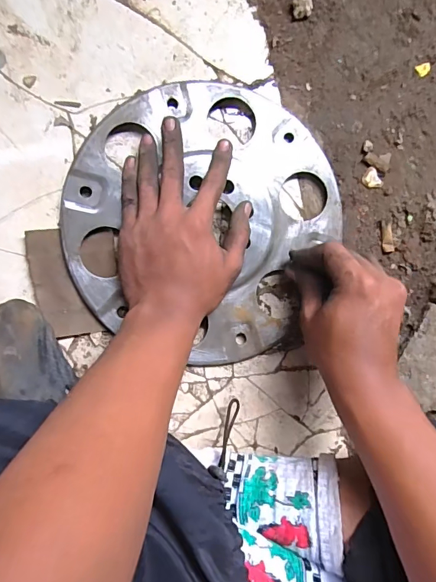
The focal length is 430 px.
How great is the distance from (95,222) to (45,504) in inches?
10.53

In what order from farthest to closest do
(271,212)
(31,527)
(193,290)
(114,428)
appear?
(271,212), (193,290), (114,428), (31,527)

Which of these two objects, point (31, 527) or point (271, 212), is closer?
point (31, 527)

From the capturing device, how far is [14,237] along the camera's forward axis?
39.0 centimetres

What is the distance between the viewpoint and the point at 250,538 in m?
0.333

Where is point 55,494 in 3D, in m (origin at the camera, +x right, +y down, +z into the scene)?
(-0.069, 0.086, 0.180)

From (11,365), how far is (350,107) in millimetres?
391

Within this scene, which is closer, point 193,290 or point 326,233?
point 193,290

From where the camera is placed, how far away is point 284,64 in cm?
42.1

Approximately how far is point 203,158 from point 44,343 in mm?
217

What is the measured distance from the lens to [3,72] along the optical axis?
1.263ft

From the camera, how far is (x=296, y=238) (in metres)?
0.417

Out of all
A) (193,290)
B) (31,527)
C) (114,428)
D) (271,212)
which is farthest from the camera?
(271,212)

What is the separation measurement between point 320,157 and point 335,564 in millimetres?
350

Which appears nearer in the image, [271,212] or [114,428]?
[114,428]

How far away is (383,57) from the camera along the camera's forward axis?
434mm

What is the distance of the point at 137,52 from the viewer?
1.321ft

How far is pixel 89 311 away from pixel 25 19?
0.272 metres

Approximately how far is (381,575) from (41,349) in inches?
11.46

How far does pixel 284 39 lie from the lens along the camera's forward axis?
0.420 m

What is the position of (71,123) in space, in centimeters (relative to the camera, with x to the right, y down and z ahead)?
(-13.6, -15.5, 39.4)

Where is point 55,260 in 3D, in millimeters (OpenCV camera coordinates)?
(-151, -28, 397)

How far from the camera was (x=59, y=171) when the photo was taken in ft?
1.297
